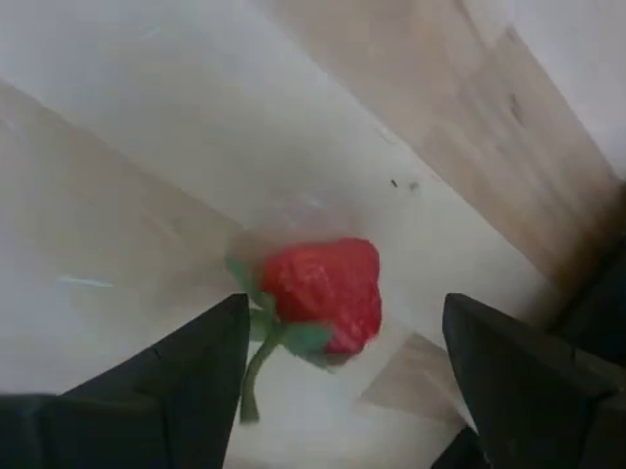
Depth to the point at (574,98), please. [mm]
About 134 millimetres from the camera.

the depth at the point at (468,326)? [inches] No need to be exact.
I'd say 4 inches.

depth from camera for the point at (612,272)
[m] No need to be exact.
Its depth is about 0.15 metres.

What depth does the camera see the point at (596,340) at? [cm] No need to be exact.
Its depth is about 15 centimetres.

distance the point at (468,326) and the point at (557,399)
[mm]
It's about 28 millimetres.

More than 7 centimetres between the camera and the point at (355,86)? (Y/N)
Y

